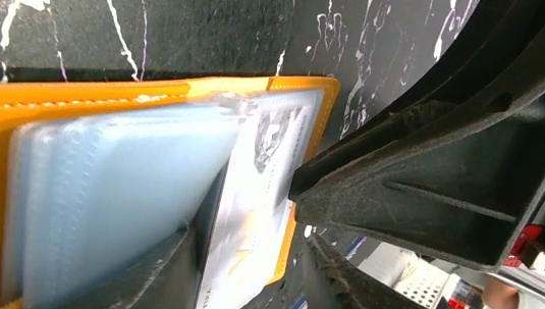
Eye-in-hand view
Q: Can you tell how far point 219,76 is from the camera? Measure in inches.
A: about 5.1 in
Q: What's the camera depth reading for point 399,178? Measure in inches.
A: about 6.5 in
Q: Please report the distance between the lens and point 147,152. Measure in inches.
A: about 3.8 in
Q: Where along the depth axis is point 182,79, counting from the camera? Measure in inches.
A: about 4.6 in
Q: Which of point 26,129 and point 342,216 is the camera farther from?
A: point 342,216
